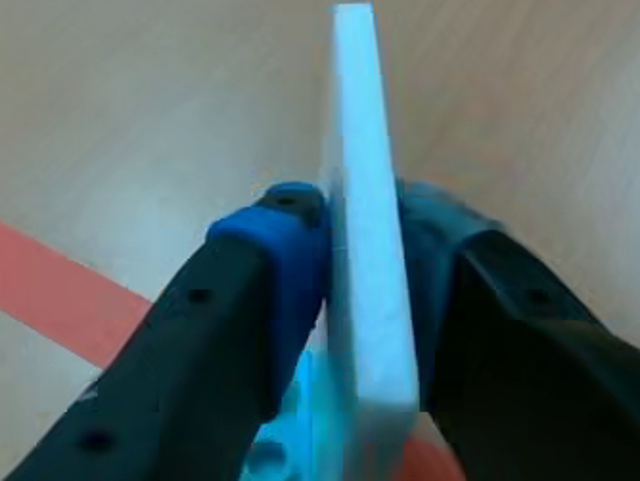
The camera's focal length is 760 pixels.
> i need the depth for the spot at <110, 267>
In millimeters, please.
185 mm.
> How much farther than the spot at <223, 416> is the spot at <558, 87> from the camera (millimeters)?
123 mm.
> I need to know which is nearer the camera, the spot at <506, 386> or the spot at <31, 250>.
The spot at <506, 386>.
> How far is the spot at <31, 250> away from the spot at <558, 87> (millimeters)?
148 mm.
